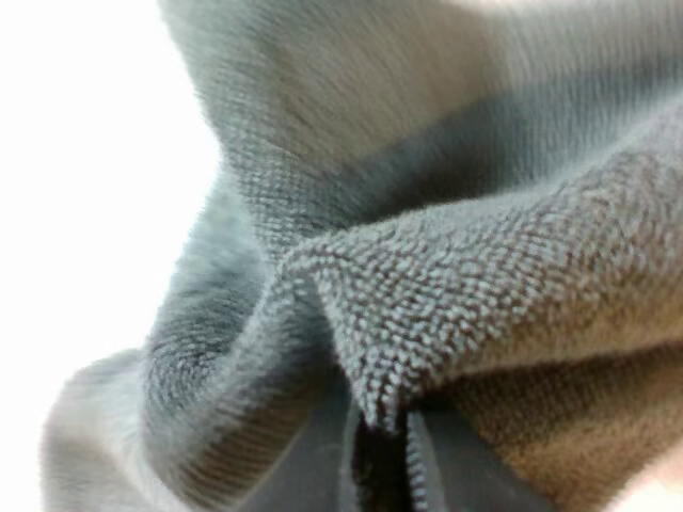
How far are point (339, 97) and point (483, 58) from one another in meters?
0.04

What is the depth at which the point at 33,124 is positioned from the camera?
9.89 inches

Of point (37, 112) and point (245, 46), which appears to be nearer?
point (245, 46)

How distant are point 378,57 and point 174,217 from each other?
0.10m

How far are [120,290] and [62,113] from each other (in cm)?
7.1

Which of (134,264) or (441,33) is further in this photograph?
(134,264)

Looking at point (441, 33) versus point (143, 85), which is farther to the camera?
point (143, 85)

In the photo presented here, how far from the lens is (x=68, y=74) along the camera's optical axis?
0.797ft

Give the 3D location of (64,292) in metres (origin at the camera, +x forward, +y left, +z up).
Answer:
(0.247, 0.107, -0.010)

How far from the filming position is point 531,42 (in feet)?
0.56

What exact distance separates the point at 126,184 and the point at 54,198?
0.115ft

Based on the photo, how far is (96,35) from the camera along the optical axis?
0.776 ft

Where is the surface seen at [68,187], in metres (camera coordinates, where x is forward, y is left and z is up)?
(0.246, 0.105, 0.030)

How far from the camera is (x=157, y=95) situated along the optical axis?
22.7 centimetres

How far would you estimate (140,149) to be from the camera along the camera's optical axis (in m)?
0.23

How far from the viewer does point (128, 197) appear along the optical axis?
0.768 ft

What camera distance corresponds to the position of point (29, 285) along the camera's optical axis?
25.5cm
